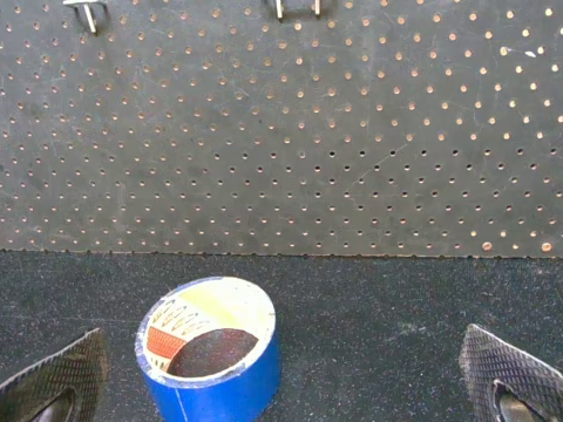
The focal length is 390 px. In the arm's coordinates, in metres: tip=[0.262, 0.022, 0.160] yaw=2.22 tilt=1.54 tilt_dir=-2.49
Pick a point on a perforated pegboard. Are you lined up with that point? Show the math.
Perforated pegboard: at (392, 127)
Spot straight below the gripper: below the image
Gap right in the image ≈ 0.084 m
Gap up in the image ≈ 0.245 m
Image right, in the arm's axes = (cos(yaw), sin(yaw)) = (cos(2.22), sin(2.22)) = (-0.605, 0.797)
Image up, in the arm's axes = (-sin(yaw), cos(yaw)) = (-0.797, -0.605)
Move = gap right × image right + gap up × image up = 0.084 × (-0.605, 0.797) + 0.245 × (-0.797, -0.605) = (-0.246, -0.081) m
Target = tip + move = (0.262, 0.022) + (-0.246, -0.081) = (0.016, -0.059) m
Length of the move = √((-0.246)² + (-0.081)²) = 0.259 m
Lined up (within 0.02 m)? 0.259 ≥ 0.02, so no
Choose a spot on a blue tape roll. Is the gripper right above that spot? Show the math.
Blue tape roll: at (217, 303)
Spot straight below the gripper: below the image
Gap right in the image ≈ -0.058 m
Gap up in the image ≈ 0.137 m
Image right, in the arm's axes = (cos(yaw), sin(yaw)) = (cos(2.22), sin(2.22)) = (-0.605, 0.797)
Image up, in the arm's axes = (-sin(yaw), cos(yaw)) = (-0.797, -0.605)
Move = gap right × image right + gap up × image up = -0.058 × (-0.605, 0.797) + 0.137 × (-0.797, -0.605) = (-0.074, -0.129) m
Target = tip + move = (0.262, 0.022) + (-0.074, -0.129) = (0.188, -0.107) m
Length of the move = √((-0.074)² + (-0.129)²) = 0.149 m
Lined up (within 0.02 m)? 0.149 ≥ 0.02, so no
